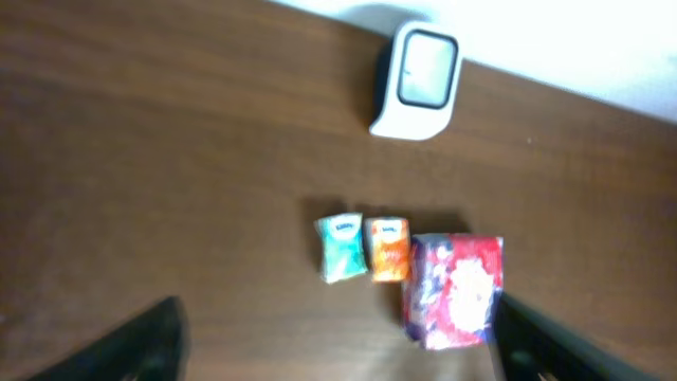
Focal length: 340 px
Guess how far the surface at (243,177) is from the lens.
Around 0.399 m.

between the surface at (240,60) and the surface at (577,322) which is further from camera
The surface at (577,322) is the farther one.

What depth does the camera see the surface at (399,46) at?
About 0.381 m from the camera.

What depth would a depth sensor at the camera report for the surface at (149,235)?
Estimated at 0.364 m.

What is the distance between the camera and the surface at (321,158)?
It's roughly 0.431 m from the lens.

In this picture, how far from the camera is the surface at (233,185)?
Maybe 0.395 m.

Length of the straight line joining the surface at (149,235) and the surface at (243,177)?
Approximately 0.116 m.

